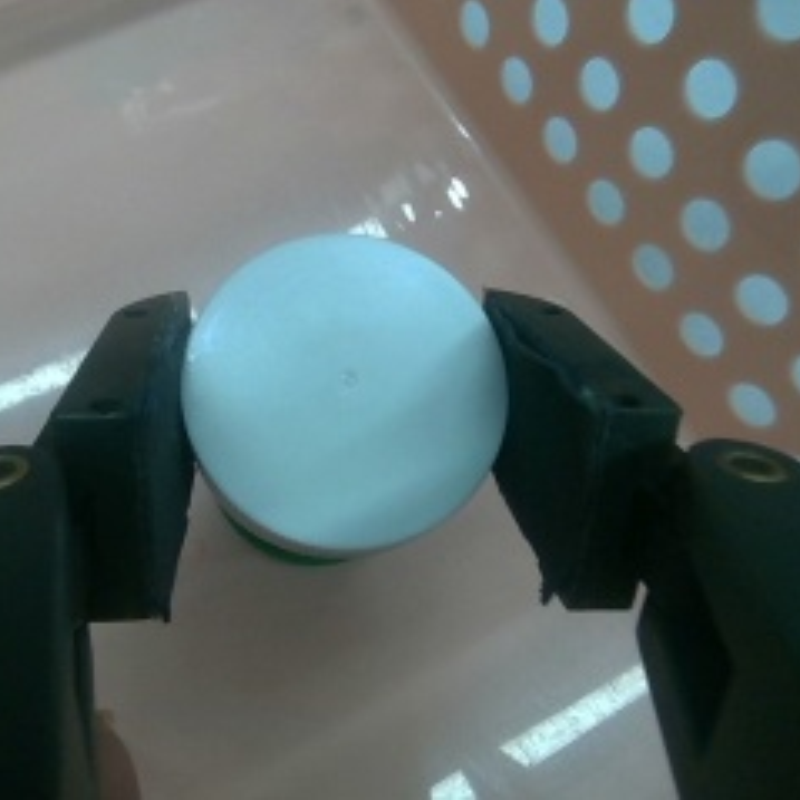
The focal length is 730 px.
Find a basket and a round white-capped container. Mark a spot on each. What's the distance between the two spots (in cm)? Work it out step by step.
Basket: pixel (764, 199), depth ≈ 10.6 cm
Round white-capped container: pixel (349, 389), depth ≈ 8.2 cm
Offset in the image plane ≈ 6.9 cm
Depth offset = 10.6 − 8.2 = 2.4 cm
Distance = √(offset in the image plane² + depth offset²) = √(6.9² + 2.4²) = 7.3 cm
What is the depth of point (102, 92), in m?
0.158
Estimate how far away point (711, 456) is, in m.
0.076
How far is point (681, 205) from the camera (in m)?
0.120
